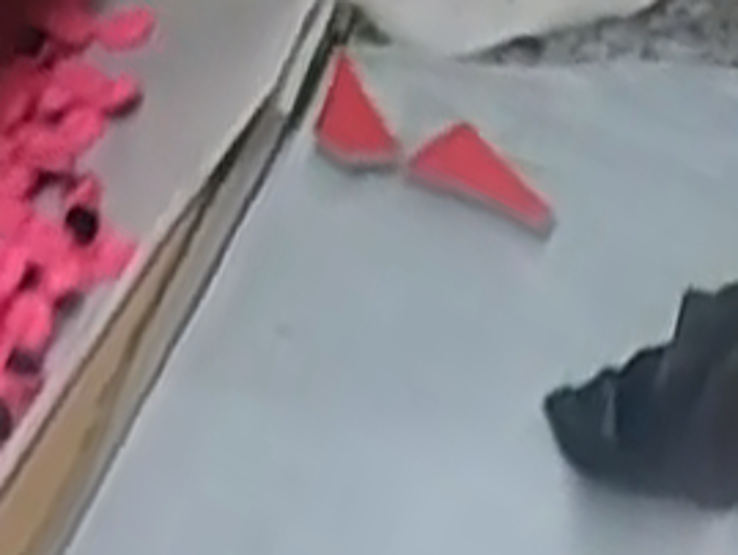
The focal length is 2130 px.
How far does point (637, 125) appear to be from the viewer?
1.465 ft

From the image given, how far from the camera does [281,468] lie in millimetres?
400

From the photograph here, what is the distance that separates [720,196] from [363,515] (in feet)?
0.328

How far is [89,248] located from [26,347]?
0.027 metres

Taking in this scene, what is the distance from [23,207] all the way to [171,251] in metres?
0.030

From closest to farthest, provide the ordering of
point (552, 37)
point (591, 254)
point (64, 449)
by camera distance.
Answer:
point (64, 449)
point (591, 254)
point (552, 37)

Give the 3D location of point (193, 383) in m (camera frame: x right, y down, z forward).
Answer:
(-0.034, 0.021, 0.423)

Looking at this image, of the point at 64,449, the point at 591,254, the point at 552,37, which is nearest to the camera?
the point at 64,449

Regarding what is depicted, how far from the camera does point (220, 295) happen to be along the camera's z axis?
43.7cm

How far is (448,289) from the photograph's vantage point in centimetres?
42.8

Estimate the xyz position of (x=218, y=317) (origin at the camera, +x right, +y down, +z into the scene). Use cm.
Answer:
(-3.0, 0.8, 43.4)

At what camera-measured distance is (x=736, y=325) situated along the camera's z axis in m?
0.383

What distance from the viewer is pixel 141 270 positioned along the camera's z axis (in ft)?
1.367

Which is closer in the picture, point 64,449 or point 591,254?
point 64,449

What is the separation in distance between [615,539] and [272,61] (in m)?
0.143

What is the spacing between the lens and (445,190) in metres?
0.442

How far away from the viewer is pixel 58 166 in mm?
434

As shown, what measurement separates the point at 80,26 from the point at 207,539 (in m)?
0.128

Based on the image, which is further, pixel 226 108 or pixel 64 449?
pixel 226 108

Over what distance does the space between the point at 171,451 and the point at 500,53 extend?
0.124 meters

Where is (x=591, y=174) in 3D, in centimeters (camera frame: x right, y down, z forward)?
(4.6, -2.1, 44.1)

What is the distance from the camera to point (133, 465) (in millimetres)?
408
